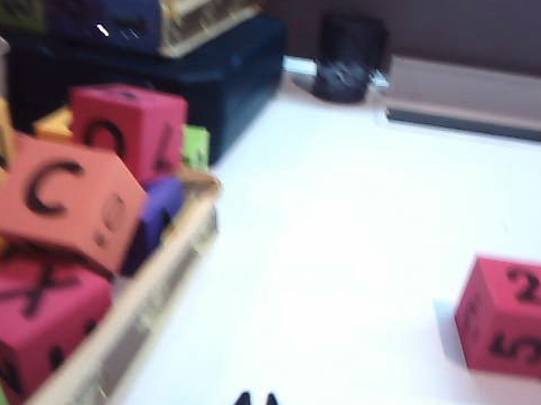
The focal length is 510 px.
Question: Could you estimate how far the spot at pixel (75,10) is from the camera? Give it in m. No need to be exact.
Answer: Around 0.43 m.

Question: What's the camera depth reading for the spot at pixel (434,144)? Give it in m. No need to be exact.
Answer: Around 0.56 m.

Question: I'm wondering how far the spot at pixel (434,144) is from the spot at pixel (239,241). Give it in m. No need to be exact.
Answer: Around 0.29 m.

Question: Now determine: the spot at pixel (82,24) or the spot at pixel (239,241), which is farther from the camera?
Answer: The spot at pixel (82,24).

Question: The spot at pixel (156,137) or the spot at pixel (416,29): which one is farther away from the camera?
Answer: The spot at pixel (416,29).

